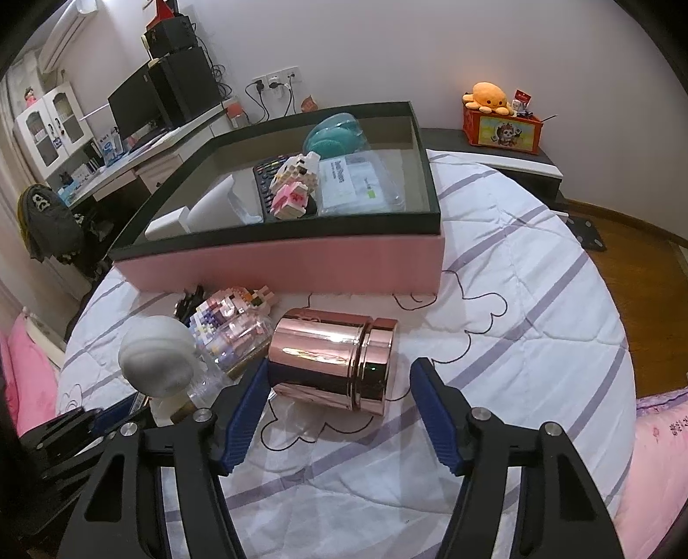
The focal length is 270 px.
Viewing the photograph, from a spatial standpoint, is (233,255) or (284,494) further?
(233,255)

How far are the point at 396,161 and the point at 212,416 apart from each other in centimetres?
28.0

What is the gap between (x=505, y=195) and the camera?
204 millimetres

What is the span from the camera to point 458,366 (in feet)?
0.414

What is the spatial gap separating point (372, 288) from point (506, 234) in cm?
11.4

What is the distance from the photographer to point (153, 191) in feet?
3.177

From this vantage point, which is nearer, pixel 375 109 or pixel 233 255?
pixel 233 255

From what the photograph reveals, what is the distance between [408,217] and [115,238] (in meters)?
1.987

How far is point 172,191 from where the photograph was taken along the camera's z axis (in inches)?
10.33

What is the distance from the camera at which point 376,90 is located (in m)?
1.005

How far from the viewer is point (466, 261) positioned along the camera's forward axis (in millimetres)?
167

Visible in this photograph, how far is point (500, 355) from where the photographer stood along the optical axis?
0.405 feet

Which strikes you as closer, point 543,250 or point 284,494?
point 284,494

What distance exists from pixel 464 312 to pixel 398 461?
90mm

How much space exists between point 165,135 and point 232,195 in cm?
116.2

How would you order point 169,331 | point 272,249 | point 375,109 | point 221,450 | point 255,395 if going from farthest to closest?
point 375,109
point 272,249
point 169,331
point 255,395
point 221,450

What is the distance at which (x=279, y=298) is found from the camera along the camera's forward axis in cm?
17.9

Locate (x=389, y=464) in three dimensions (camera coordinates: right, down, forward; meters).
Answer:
(0.022, 0.085, 0.101)

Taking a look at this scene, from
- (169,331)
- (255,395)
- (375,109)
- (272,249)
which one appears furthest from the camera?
(375,109)

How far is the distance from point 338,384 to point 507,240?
160 mm

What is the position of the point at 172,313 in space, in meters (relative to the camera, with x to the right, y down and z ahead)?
(-0.144, 0.026, 0.191)

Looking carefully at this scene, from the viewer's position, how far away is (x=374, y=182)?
18.6 cm

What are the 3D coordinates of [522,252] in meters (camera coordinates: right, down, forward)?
(0.129, -0.021, 0.162)
